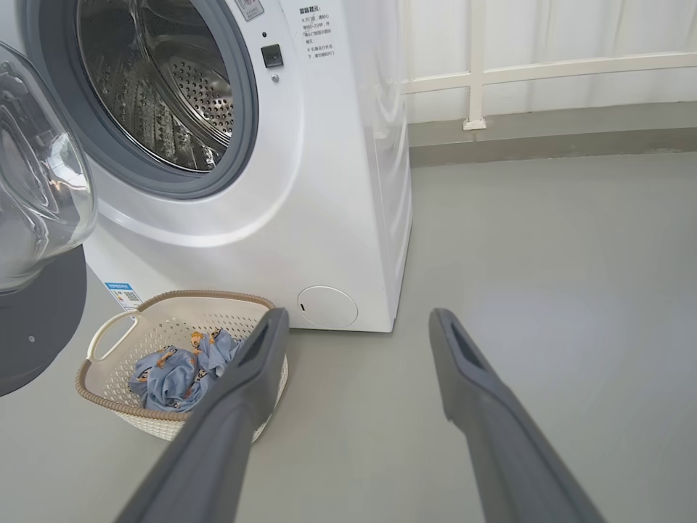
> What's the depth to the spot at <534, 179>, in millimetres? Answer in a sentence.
In camera coordinates, the spot at <534, 179> has a depth of 1012 mm.
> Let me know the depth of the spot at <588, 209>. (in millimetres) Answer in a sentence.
Relative to the camera, the spot at <588, 209> sits at a depth of 846 mm.
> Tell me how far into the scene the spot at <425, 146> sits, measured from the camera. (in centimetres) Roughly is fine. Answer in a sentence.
The depth of the spot at <425, 146> is 117 cm.
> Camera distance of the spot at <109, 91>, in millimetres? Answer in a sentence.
The range from the camera to the spot at <109, 91> is 568 mm.
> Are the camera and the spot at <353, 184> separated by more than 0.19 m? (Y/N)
Y
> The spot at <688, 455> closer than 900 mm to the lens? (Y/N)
Y
